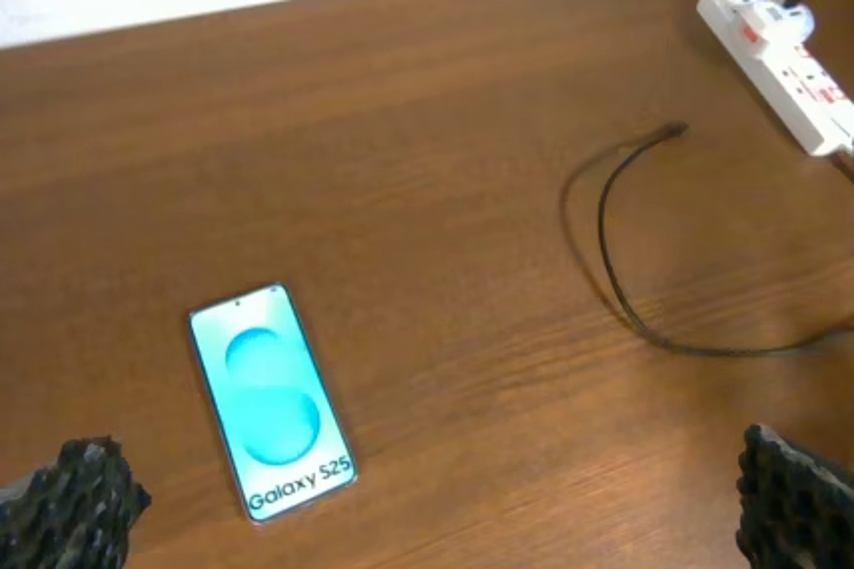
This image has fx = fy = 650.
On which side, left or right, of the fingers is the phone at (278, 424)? Left.
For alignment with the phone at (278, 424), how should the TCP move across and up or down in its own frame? Left: 10.5 cm, then down: 21.4 cm.
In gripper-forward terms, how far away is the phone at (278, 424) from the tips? Around 25.0 cm.
